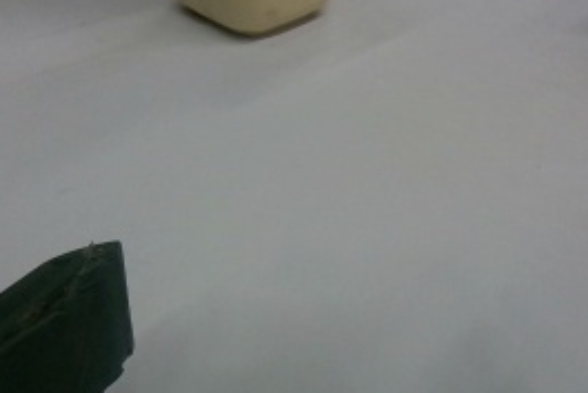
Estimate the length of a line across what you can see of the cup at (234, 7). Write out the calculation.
Real size: about 8.4 cm
Endpoints: (185, 7), (325, 7)
Size in pixels = 325 - 185 = 140 px
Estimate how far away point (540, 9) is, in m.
0.34
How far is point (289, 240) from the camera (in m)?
0.18
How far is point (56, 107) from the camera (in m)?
0.22
